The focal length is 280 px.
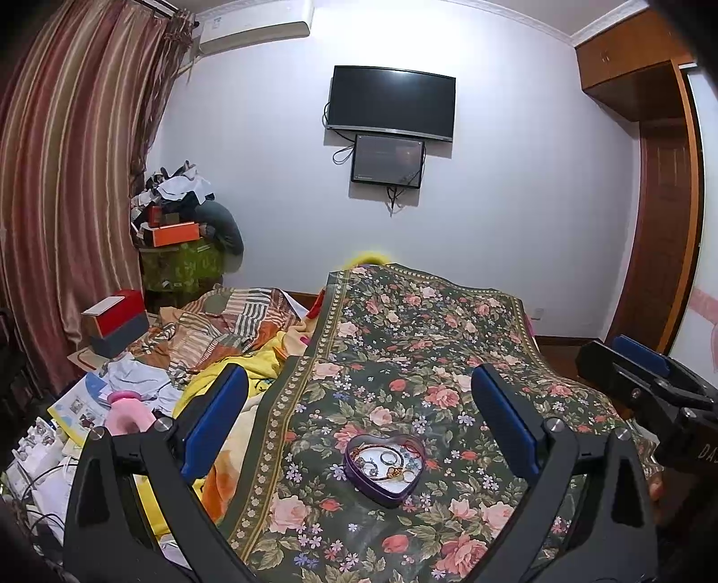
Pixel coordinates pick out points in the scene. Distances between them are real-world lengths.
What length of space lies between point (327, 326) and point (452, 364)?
1.120 feet

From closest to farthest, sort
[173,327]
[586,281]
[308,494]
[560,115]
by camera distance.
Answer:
1. [308,494]
2. [173,327]
3. [560,115]
4. [586,281]

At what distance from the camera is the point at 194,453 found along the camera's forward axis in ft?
0.202

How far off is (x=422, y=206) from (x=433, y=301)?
0.858m

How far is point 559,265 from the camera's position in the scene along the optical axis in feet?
5.315

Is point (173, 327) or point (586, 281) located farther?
point (586, 281)

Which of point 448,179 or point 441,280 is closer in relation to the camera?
point 441,280

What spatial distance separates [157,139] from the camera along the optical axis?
1448 mm

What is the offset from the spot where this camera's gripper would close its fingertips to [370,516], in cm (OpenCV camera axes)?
(1.1, 21.7, 9.8)

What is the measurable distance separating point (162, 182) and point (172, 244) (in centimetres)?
44.3

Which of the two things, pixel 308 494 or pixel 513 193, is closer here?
pixel 308 494

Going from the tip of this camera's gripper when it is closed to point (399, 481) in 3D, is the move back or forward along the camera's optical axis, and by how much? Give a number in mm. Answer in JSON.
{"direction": "forward", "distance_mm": 130}

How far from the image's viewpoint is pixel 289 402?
0.404 metres

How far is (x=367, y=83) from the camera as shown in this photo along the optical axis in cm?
128.6

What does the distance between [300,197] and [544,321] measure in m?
1.974

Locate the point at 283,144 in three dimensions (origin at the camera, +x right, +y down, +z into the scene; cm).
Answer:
(-47.9, -90.3, 150.3)

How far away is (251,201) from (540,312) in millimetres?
2204

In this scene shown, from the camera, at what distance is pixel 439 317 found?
842 millimetres

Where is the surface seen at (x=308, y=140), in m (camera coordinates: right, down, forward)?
(-0.313, -0.910, 1.491)

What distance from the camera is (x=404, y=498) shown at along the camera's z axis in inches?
10.22

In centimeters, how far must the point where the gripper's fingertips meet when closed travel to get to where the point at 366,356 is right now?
54.9

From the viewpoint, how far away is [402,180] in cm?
146.8

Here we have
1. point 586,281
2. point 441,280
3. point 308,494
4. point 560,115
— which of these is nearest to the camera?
point 308,494

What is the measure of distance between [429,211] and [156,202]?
168.6 centimetres

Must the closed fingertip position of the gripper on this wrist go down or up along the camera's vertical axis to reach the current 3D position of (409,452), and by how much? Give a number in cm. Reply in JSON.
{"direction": "down", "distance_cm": 18.1}

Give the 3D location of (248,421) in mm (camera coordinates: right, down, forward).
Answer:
(-175, 207, 370)

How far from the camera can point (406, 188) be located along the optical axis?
155.2 cm
